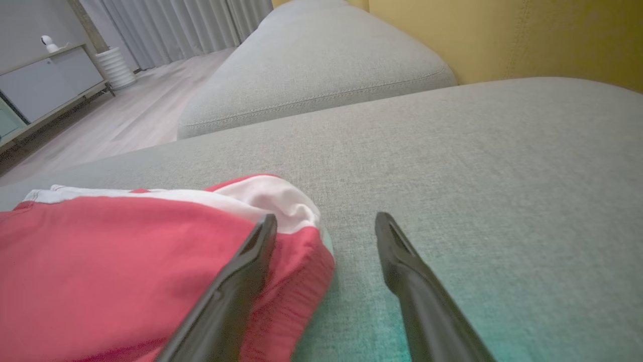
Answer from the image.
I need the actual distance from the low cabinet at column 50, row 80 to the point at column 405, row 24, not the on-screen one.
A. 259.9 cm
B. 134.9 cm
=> A. 259.9 cm
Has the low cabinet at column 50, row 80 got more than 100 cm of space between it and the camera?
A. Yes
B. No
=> A. Yes
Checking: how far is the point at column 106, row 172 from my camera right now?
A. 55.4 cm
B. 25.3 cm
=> B. 25.3 cm
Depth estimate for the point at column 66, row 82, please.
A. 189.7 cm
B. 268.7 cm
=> A. 189.7 cm
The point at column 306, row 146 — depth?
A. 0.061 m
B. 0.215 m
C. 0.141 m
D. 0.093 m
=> B. 0.215 m
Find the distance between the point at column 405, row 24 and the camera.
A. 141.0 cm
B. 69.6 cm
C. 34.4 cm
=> B. 69.6 cm
